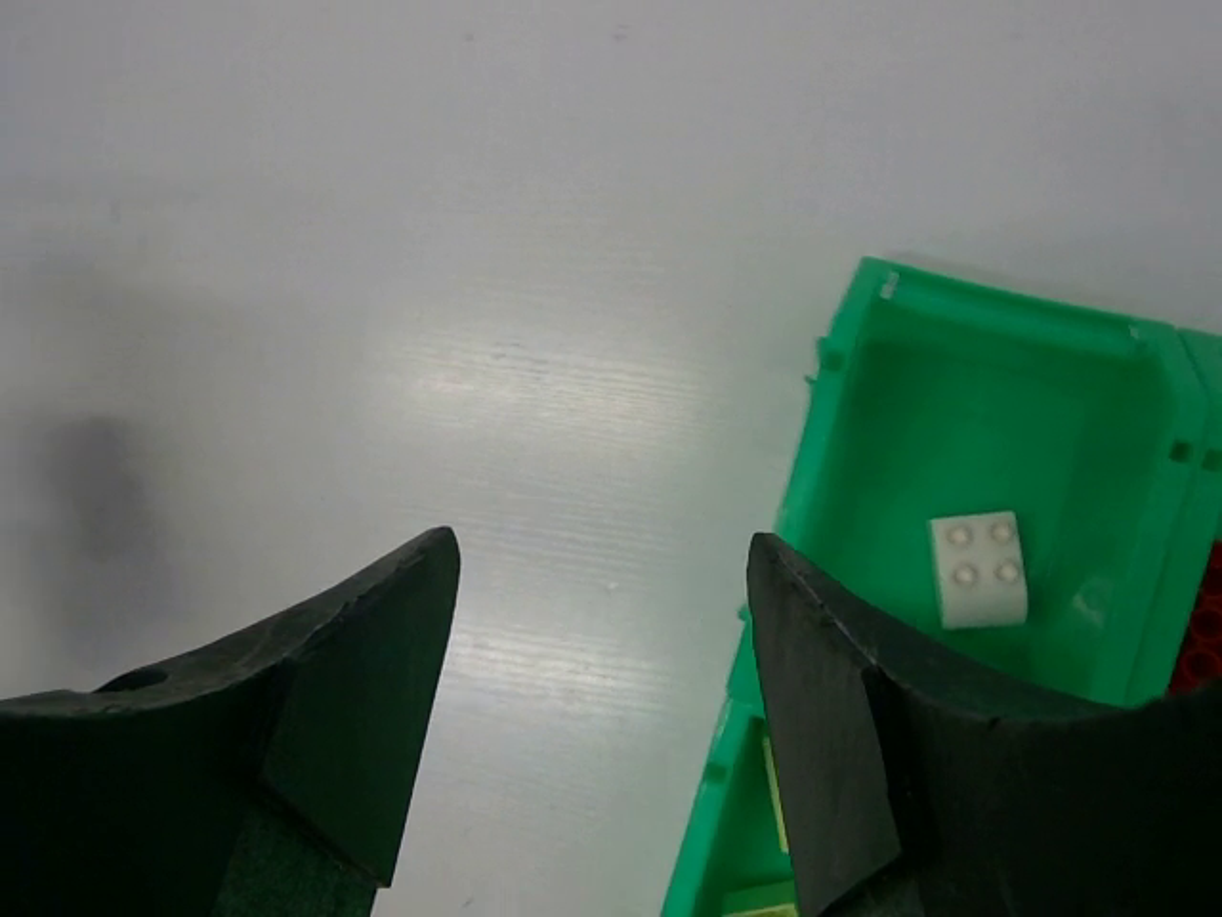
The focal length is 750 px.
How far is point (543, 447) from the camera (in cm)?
36.6
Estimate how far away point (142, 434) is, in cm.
42.5
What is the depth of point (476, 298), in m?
0.378
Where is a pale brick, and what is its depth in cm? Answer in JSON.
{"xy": [980, 568], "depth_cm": 29.6}
